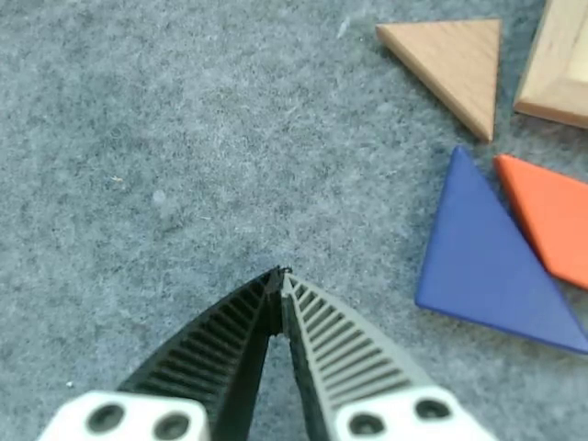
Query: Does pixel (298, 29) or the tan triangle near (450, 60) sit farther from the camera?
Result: pixel (298, 29)
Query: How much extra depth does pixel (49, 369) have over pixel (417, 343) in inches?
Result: ~1.2 inches
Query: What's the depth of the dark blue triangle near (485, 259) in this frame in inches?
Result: ~4.5 inches
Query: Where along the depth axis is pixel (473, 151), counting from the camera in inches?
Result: ~5.0 inches
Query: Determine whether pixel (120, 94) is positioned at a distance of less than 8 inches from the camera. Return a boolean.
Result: true
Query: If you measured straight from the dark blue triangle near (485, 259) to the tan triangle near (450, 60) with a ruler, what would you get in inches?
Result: ~2.3 inches
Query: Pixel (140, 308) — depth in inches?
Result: ~5.9 inches
